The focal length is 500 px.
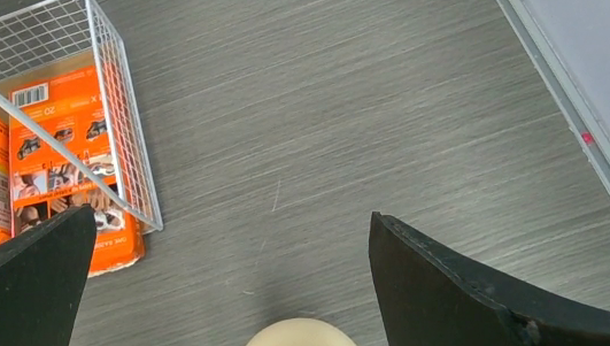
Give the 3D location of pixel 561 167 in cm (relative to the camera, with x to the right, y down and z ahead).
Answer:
(19.4, -0.5, 40.9)

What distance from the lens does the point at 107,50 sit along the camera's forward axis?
43.3cm

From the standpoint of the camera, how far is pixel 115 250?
14.39 inches

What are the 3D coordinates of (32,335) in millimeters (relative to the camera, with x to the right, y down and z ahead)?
(-59, 35, 101)

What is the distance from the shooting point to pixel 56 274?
11.4 cm

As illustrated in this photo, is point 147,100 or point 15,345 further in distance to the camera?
point 147,100

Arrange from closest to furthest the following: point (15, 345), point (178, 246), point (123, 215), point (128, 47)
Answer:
1. point (15, 345)
2. point (123, 215)
3. point (178, 246)
4. point (128, 47)

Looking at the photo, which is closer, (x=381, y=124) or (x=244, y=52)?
(x=381, y=124)

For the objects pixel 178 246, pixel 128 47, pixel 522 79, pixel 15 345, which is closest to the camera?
pixel 15 345

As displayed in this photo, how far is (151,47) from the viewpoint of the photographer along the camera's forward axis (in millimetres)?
463

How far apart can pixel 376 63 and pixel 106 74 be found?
0.23 metres

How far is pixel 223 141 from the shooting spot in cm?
42.8

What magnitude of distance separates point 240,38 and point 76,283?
367mm

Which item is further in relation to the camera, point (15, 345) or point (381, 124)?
point (381, 124)

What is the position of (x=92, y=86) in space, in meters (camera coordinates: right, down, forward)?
(-0.185, -0.075, 0.410)

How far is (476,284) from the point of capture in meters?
0.10

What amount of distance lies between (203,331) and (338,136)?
0.630 feet

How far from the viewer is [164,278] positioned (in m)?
0.39

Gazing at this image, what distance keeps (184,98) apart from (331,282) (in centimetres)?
20.7

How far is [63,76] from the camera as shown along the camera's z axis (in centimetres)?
41.5

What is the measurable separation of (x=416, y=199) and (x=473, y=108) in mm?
92

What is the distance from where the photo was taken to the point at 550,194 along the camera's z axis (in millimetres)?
402

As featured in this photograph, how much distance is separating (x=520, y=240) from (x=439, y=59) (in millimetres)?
163
